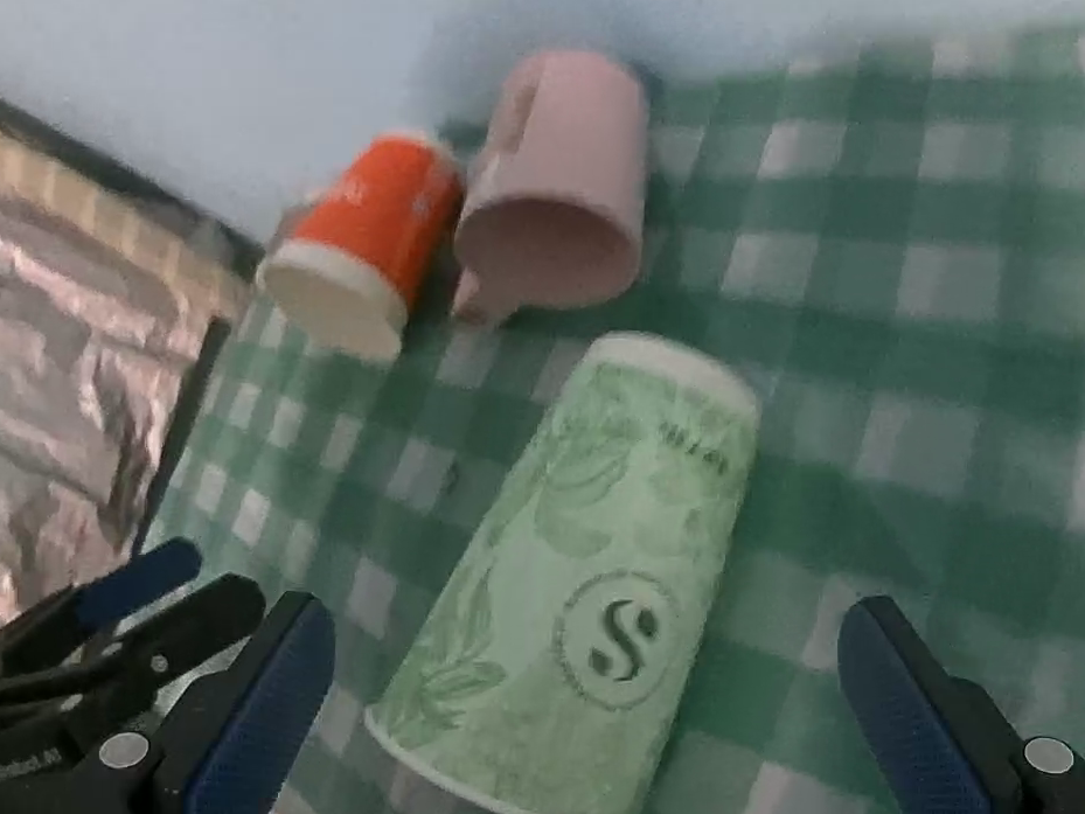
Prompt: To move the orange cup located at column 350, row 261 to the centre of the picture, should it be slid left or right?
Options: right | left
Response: right

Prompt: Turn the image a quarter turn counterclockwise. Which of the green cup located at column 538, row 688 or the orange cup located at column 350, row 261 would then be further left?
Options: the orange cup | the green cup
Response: the orange cup

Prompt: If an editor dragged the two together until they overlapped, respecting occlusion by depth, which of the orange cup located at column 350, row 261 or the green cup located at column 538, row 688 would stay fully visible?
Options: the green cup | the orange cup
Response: the green cup

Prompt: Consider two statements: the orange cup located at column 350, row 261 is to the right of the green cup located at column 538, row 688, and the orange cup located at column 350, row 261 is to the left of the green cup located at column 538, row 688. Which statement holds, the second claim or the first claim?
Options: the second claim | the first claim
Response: the second claim

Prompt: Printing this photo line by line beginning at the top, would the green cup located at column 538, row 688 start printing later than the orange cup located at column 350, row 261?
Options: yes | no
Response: yes

